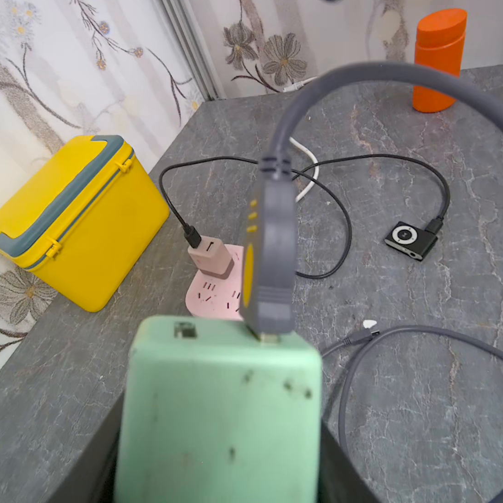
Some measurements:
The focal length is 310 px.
Relative to my fingertips, how far to the side is the pink power strip?
0.4 cm right
fingertips to the pink power strip, forward component along the approach axis only?
22.5 cm
